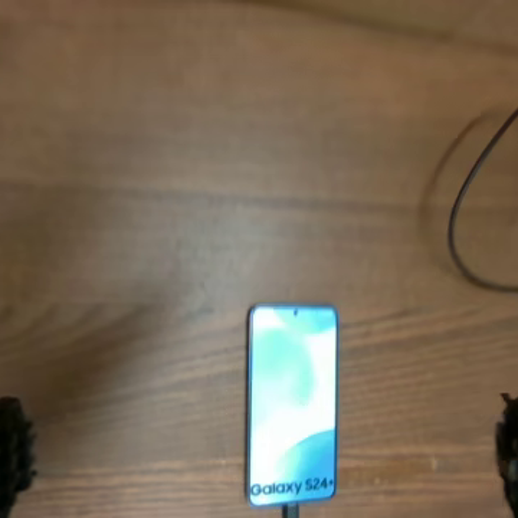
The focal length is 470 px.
the phone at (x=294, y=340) lateral position vs fingertips: right: 3 centimetres
the phone forward distance from tips along the gripper's pointing direction: 24 centimetres
